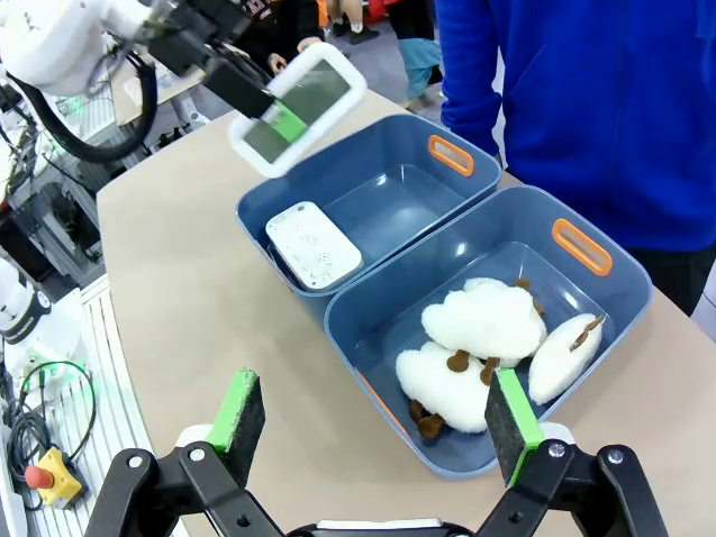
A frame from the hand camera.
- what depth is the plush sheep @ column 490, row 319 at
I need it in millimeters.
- Looks like 337 millimeters.
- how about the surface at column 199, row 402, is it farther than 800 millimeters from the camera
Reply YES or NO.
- NO
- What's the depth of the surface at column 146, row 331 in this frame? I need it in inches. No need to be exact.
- It's about 19 inches away.
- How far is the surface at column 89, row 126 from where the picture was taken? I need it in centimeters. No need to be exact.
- It's about 143 centimeters away.
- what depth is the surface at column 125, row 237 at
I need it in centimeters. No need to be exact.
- Roughly 63 centimeters.
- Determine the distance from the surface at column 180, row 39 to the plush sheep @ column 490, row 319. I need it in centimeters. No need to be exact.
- Estimated: 36 centimeters.
